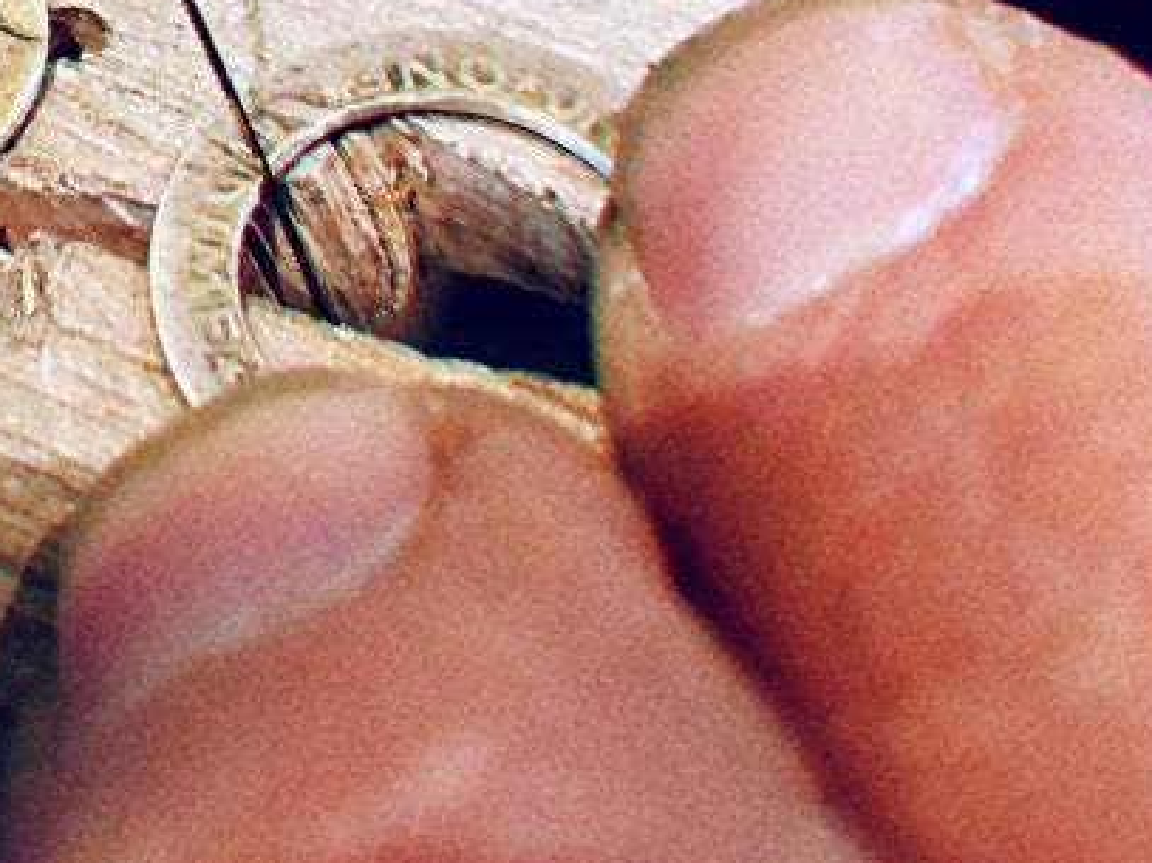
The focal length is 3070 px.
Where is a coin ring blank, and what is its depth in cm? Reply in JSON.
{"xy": [335, 111], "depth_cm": 12.4}
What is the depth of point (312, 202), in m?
0.124
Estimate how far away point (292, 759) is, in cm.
9.6
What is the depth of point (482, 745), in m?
0.096
